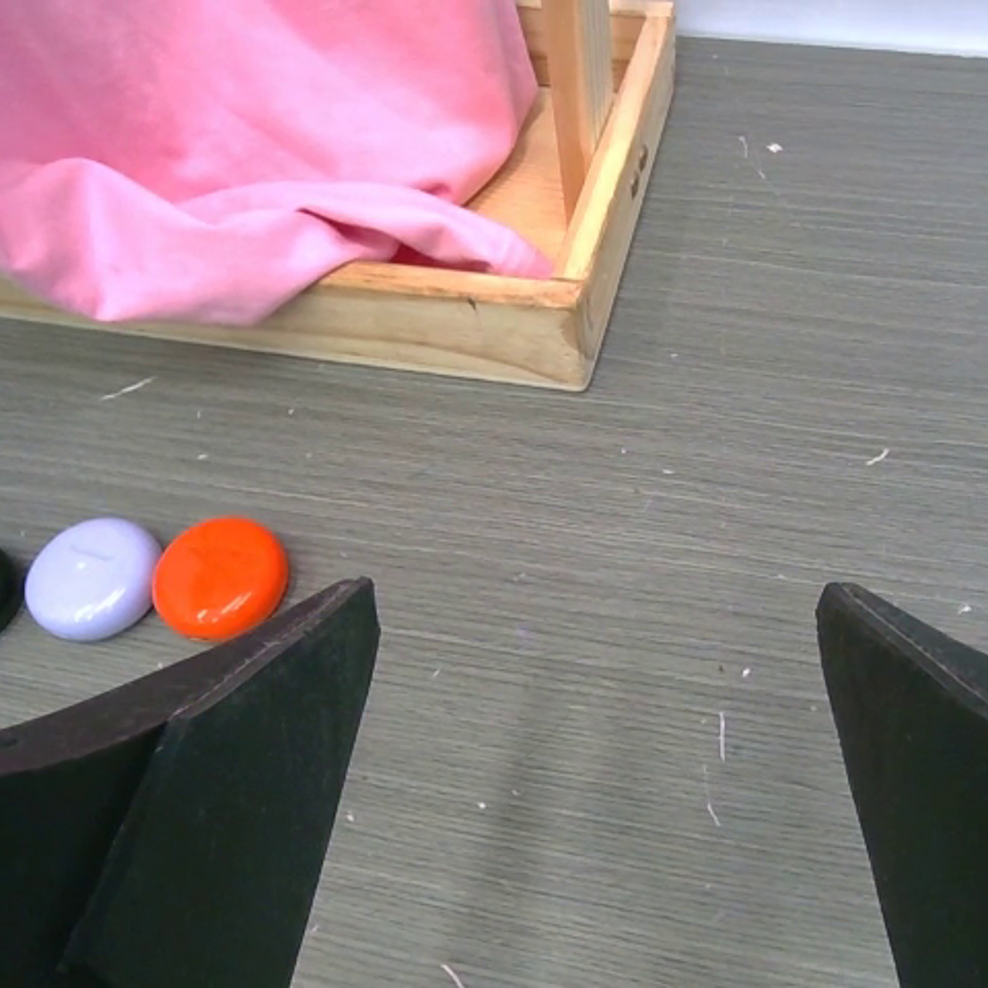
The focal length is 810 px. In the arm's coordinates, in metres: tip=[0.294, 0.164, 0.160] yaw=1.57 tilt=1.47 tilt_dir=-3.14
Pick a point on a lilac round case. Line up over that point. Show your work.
Lilac round case: at (89, 581)
Where the gripper would land: (625, 799)
Gap right in the picture ≈ -0.198 m
Gap up in the picture ≈ 0.075 m
Picture right, in the arm's axes = (cos(yaw), sin(yaw)) = (cos(1.57), sin(1.57)) = (0.001, 1.000)
Picture up, in the arm's axes = (-sin(yaw), cos(yaw)) = (-1.000, 0.001)
Move = gap right × picture right + gap up × picture up = -0.198 × (0.001, 1.000) + 0.075 × (-1.000, 0.001) = (-0.075, -0.198) m
Goal = tip + move = (0.294, 0.164) + (-0.075, -0.198) = (0.219, -0.034) m
Length of the move = √((-0.075)² + (-0.198)²) = 0.212 m
Lined up already (within 0.02 m)? 0.212 ≥ 0.02, so no
